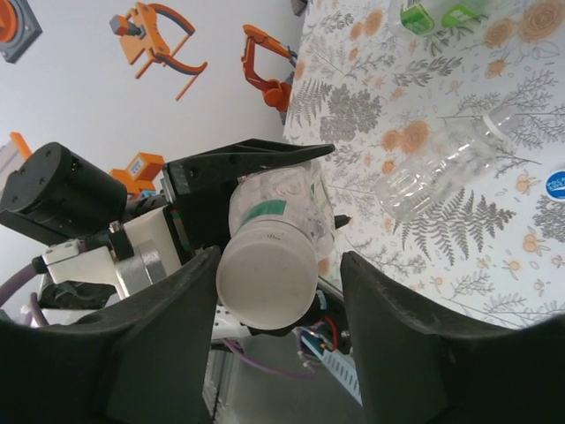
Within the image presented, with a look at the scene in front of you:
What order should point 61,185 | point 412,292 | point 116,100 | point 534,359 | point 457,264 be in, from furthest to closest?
point 116,100, point 457,264, point 61,185, point 412,292, point 534,359

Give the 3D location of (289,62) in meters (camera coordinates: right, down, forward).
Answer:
(0.011, -0.350, 0.816)

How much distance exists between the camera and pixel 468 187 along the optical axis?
15.39 inches

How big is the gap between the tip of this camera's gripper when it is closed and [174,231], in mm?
111

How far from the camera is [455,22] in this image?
40.2 centimetres

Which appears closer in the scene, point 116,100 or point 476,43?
point 476,43

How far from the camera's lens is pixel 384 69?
1.702ft

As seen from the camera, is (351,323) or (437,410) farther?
(351,323)

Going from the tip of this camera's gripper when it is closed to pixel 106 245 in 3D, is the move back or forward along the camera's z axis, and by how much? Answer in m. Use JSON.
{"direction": "forward", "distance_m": 0.035}

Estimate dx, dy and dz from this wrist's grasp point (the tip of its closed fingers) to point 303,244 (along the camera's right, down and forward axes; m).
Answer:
(0.009, -0.006, -0.013)

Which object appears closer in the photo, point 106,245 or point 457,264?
point 106,245

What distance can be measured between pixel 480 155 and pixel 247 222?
1.074 ft

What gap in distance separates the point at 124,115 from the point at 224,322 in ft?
1.475

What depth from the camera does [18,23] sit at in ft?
1.868

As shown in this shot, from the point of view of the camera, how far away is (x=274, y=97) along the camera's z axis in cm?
82.1

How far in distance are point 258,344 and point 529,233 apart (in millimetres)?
632

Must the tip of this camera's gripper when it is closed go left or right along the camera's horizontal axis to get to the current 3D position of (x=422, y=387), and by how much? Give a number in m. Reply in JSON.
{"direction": "right", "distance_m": 0.027}

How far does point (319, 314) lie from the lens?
1.900 ft

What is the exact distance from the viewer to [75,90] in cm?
62.7

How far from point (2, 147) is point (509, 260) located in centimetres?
77.3

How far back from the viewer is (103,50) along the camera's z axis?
2.077ft

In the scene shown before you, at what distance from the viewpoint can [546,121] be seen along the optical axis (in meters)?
0.328

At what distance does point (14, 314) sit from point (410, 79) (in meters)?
0.817

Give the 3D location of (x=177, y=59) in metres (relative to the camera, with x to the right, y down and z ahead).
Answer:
(-0.217, -0.305, 0.697)

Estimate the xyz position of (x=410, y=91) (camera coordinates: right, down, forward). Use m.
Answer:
(0.173, -0.163, 0.472)

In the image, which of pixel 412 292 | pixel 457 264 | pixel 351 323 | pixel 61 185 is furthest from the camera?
pixel 457 264

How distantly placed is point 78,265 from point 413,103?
439mm
